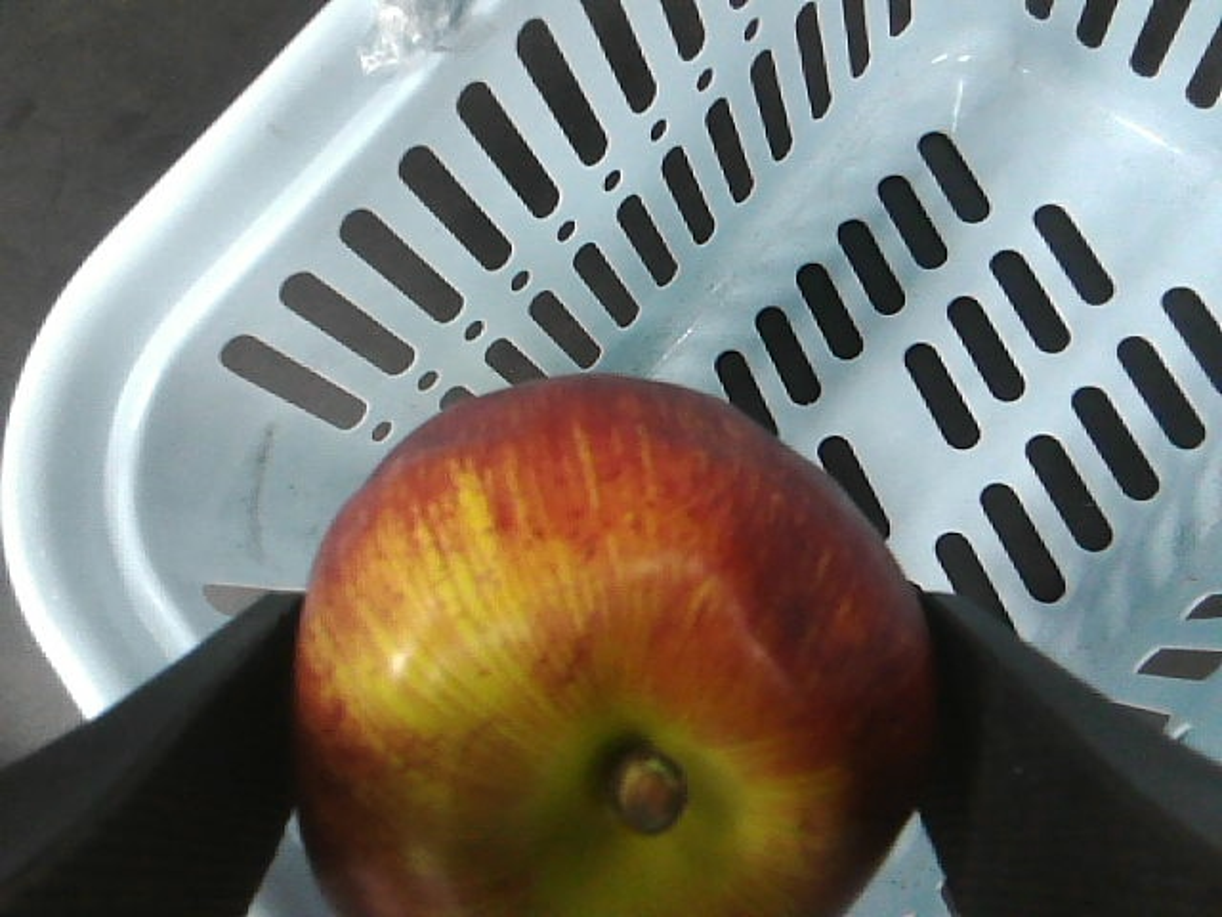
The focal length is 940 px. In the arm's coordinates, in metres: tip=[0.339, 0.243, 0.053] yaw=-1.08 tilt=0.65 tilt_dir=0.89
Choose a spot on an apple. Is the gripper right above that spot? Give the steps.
Apple: at (611, 553)
Spot straight below the gripper: (608, 680)
Gap right in the image ~ 0.009 m
Gap up in the image ~ 0.012 m
Image right, in the arm's axes = (cos(yaw), sin(yaw)) = (cos(-1.08), sin(-1.08)) = (0.471, -0.882)
Image up, in the arm's axes = (-sin(yaw), cos(yaw)) = (0.882, 0.471)
Move = gap right * image right + gap up * image up = 0.009 * (0.471, -0.882) + 0.012 * (0.882, 0.471) = (0.015, -0.002) m
New position = tip + move = (0.339, 0.243) + (0.015, -0.002) = (0.354, 0.241) m
Length of the move = sqrt(0.015**2 + (-0.002)**2) = 0.015 m
Lined up (within 0.02 m)? 0.015 < 0.02, so yes
